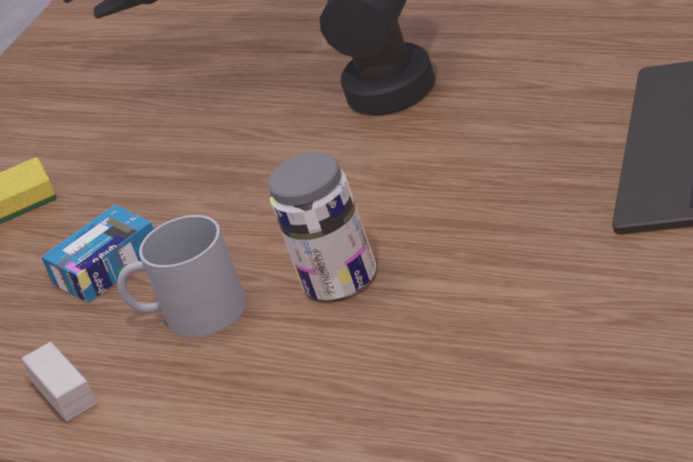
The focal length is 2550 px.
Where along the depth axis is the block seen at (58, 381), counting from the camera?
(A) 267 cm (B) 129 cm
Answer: A
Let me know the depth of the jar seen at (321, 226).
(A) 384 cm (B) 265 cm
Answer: B
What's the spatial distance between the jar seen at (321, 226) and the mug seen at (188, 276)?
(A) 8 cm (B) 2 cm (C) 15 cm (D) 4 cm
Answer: C
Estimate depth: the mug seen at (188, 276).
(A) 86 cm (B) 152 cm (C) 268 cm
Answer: C
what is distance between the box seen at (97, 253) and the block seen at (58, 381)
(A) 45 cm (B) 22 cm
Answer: B
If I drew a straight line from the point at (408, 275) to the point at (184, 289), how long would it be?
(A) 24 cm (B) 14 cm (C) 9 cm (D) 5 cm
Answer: A
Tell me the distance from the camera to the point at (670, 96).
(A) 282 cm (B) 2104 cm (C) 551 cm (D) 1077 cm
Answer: A
